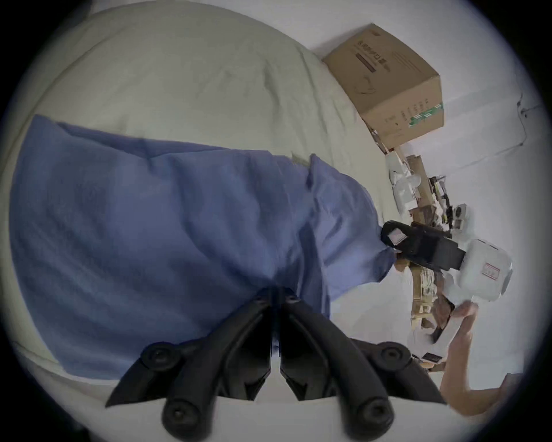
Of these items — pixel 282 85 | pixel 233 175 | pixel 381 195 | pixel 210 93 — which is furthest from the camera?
pixel 381 195

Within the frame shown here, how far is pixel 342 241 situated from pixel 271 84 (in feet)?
0.872

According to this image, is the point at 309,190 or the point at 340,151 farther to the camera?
the point at 340,151

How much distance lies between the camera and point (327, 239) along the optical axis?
15.3 centimetres

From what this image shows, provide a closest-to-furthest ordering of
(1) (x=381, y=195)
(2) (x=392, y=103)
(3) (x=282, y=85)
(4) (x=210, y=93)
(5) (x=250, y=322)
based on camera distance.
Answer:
(5) (x=250, y=322) < (4) (x=210, y=93) < (3) (x=282, y=85) < (1) (x=381, y=195) < (2) (x=392, y=103)

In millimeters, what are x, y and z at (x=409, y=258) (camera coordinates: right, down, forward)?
(177, 49, 167)

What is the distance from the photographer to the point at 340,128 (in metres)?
0.329

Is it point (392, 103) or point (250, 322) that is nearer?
point (250, 322)

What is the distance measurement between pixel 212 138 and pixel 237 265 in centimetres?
11.2

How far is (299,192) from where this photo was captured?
0.145 m

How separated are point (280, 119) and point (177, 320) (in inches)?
9.52

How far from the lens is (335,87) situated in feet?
1.671

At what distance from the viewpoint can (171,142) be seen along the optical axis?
0.104 m

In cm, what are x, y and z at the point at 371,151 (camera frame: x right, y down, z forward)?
(33.2, -24.4, 47.4)

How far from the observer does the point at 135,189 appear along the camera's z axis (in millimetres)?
80

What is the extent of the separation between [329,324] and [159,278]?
100 mm

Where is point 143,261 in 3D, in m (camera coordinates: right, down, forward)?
(-0.082, 0.024, 0.077)

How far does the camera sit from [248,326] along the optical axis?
67 millimetres

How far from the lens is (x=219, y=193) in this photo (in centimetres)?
10.5

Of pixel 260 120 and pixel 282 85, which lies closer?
pixel 260 120

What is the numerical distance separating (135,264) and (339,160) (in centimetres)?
30.9

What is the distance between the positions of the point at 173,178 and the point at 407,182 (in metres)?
0.852

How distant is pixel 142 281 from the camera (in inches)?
2.93
